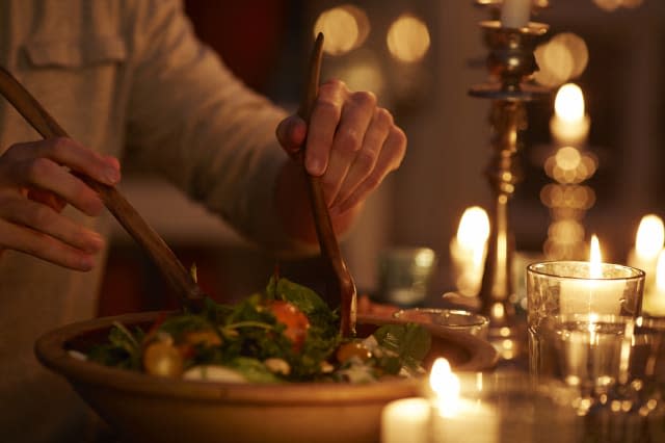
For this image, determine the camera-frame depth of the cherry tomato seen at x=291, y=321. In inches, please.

44.4 inches.

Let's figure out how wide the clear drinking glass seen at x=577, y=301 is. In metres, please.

0.086 metres

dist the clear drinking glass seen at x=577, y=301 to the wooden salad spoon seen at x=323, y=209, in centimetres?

I'd say 20.7 centimetres.

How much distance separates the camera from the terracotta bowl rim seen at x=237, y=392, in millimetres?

The terracotta bowl rim seen at x=237, y=392 sits about 1010 millimetres away.

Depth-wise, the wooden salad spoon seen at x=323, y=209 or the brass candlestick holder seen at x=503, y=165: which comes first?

The wooden salad spoon is closer.

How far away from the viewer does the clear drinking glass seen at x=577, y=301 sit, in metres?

The depth is 1.225 metres.

